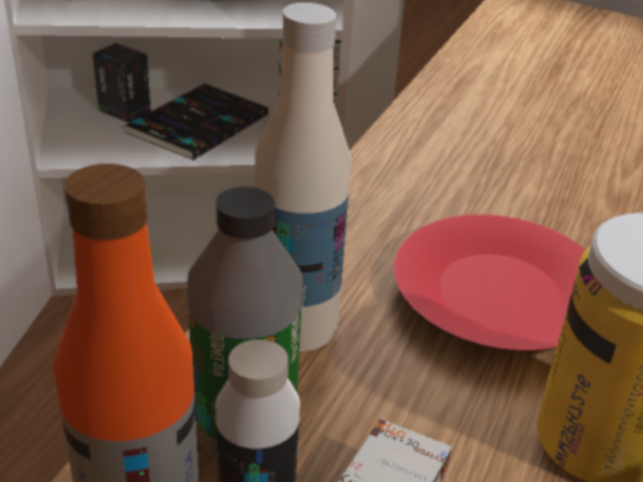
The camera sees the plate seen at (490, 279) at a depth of 718mm.
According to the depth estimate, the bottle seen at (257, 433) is 485mm from the camera.
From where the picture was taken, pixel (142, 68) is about 1780mm away.
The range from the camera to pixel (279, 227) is 589mm.
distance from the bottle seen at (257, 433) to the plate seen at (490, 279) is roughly 294mm
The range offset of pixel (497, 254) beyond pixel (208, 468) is 186mm.
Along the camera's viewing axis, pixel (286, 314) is 510mm out.
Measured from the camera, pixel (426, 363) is 642mm away.
